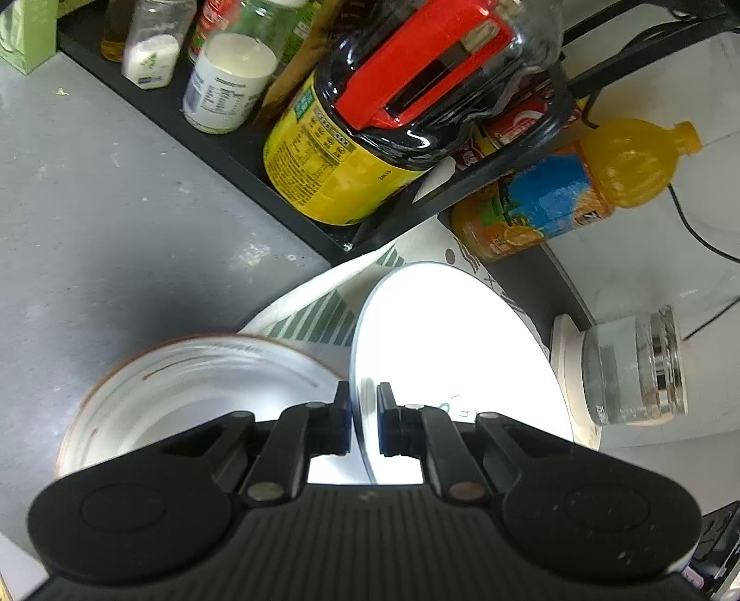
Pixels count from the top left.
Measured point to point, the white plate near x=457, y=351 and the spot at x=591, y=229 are 12.2 inches apart.
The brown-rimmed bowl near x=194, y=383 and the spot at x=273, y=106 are 7.7 inches apart.
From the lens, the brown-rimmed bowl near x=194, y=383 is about 6.5 inches away.
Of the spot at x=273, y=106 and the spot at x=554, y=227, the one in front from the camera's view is the spot at x=273, y=106.
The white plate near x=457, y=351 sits 8.3 inches from the camera.
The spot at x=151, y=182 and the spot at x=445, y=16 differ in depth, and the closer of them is the spot at x=445, y=16.
